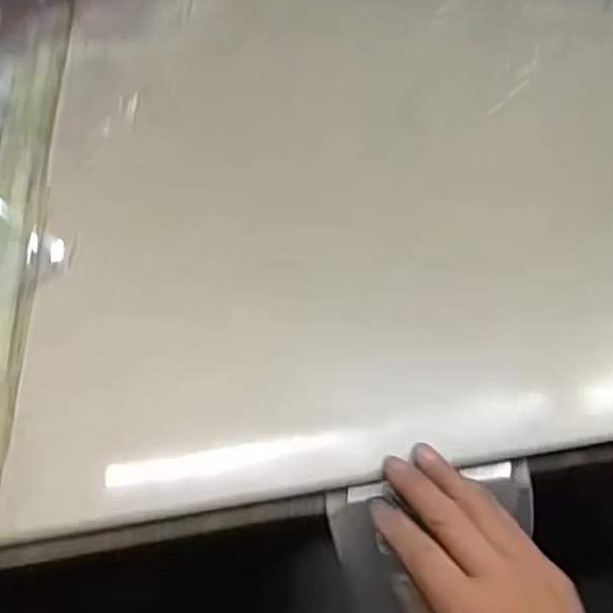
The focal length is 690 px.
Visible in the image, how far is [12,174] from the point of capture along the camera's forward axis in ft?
1.811

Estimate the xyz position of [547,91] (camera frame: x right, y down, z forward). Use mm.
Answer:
(214, -191, 581)

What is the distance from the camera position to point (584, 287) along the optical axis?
1.890ft

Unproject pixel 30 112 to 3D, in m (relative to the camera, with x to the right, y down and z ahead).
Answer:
(-0.231, -0.164, 0.591)

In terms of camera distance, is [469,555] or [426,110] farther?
[426,110]

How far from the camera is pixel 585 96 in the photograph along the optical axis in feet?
1.868

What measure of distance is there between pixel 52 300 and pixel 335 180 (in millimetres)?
306

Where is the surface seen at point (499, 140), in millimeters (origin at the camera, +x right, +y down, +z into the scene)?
(178, -153, 612)

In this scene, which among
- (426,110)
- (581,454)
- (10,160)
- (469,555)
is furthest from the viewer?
(426,110)

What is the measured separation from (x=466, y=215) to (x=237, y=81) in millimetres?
254

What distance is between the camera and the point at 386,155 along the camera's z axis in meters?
0.665

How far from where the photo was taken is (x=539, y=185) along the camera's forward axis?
0.598m

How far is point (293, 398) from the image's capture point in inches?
26.89

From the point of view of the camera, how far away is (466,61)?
0.615 m

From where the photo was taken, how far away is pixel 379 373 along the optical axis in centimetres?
67.7

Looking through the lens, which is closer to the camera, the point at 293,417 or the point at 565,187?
the point at 565,187

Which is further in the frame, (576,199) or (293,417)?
(293,417)

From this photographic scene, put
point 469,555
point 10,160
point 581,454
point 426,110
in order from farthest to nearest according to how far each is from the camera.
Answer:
1. point 426,110
2. point 10,160
3. point 581,454
4. point 469,555

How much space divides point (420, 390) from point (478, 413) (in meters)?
0.060

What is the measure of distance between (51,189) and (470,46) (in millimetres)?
385

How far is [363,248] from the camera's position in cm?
68.2

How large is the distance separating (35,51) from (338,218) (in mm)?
316

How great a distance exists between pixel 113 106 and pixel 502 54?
0.344 metres
